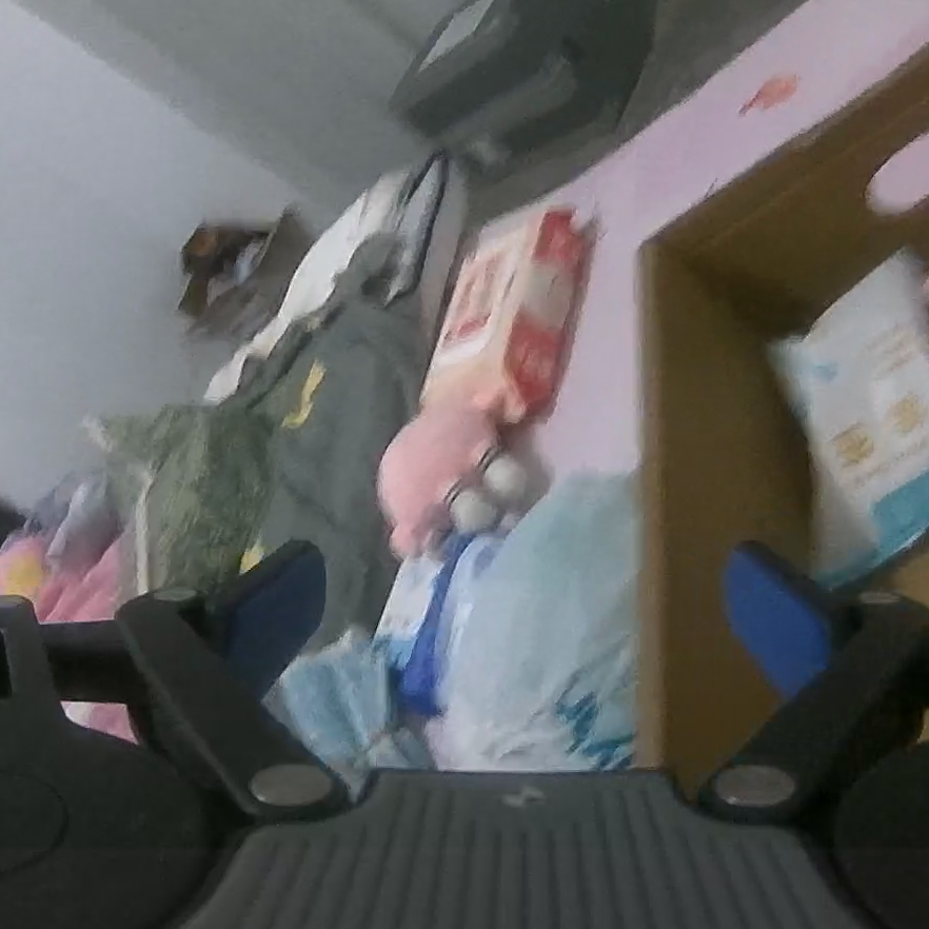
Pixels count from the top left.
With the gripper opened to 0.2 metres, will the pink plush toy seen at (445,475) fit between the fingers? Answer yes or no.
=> yes
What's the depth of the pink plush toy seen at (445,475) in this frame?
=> 54.4 centimetres
